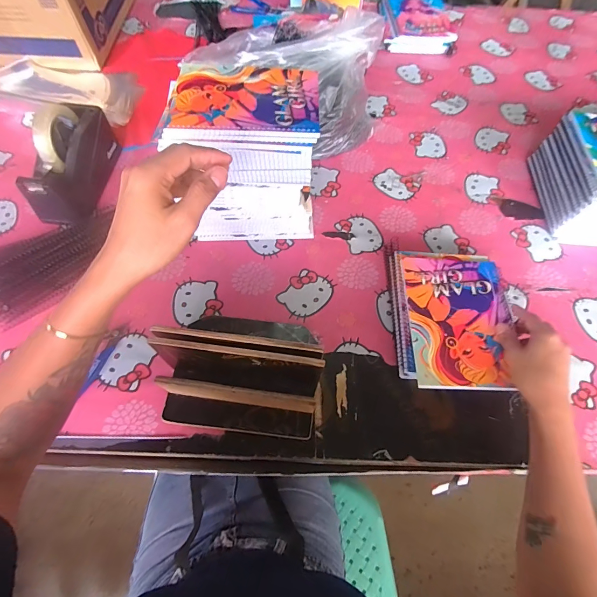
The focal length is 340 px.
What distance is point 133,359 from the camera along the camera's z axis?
485 millimetres

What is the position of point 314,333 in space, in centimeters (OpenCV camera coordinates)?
(2.4, 5.2, 51.1)

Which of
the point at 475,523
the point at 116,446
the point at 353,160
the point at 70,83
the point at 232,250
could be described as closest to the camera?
the point at 116,446

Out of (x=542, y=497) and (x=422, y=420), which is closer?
(x=542, y=497)

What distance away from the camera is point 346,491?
66.3 centimetres

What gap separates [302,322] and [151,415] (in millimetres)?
244

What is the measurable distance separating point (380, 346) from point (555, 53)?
1.03 meters

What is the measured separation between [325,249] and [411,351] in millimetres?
226

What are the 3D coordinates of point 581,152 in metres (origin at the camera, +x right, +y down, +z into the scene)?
(0.468, -0.241, 0.560)

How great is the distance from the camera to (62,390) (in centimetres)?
30.2

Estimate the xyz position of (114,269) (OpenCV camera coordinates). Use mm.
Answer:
(-148, -24, 271)

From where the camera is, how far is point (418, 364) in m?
0.45

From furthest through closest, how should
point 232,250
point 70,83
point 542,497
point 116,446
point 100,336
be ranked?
point 70,83, point 232,250, point 116,446, point 542,497, point 100,336

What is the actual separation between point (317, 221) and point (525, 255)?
1.220ft

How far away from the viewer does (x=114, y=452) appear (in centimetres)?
43.4

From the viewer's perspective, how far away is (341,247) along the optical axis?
1.930 feet

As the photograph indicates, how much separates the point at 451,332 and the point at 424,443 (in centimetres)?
15.5

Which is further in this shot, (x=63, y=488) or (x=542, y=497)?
(x=63, y=488)

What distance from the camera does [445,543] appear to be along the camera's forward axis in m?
1.14

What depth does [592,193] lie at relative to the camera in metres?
0.53

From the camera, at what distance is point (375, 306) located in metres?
0.54

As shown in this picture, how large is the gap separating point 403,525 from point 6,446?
4.197 ft

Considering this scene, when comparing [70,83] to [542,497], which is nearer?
[542,497]
